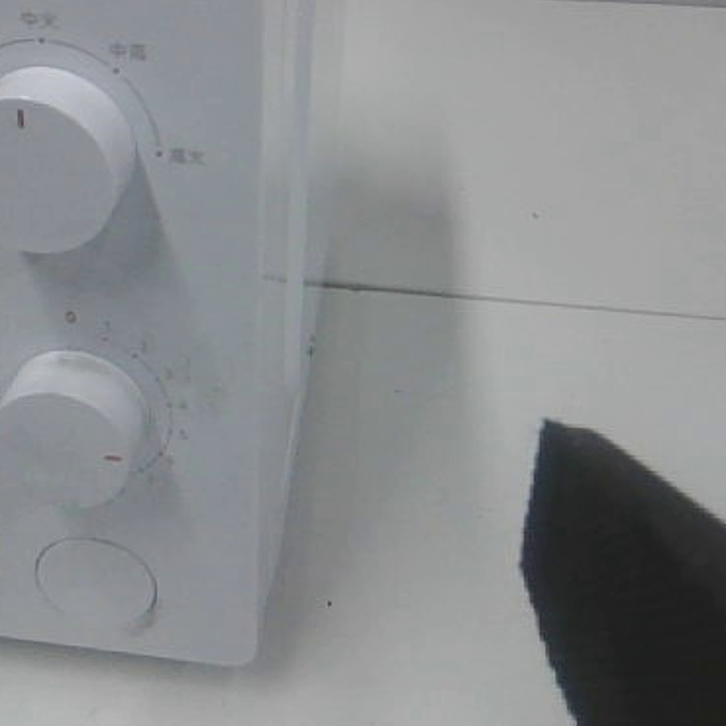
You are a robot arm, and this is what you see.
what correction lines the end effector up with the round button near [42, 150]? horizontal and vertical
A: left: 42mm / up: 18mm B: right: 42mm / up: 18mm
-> A
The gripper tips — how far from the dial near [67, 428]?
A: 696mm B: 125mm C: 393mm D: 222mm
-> B
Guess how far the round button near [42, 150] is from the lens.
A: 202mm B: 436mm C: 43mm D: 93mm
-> A
